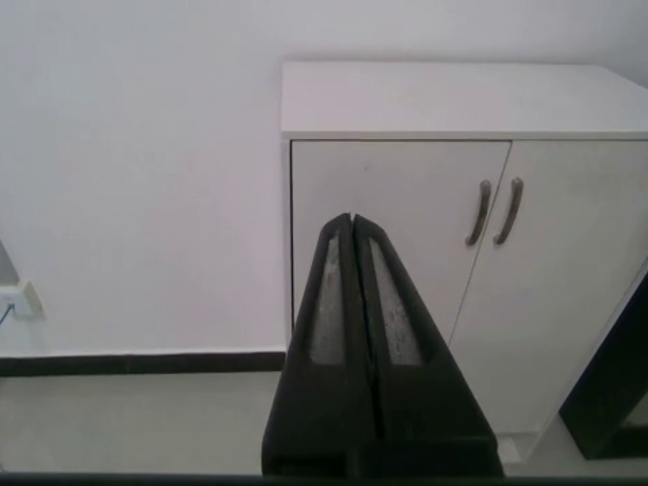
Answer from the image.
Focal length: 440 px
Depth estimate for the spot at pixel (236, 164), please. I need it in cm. 70.7 cm
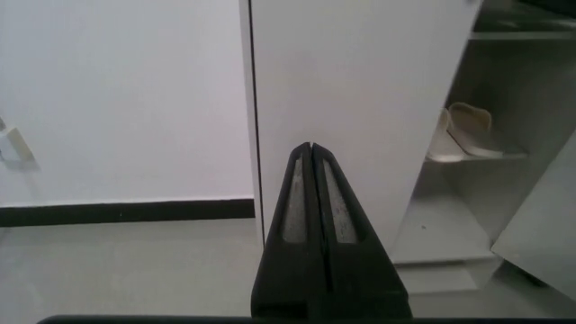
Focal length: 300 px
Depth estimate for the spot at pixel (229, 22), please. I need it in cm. 49.8 cm
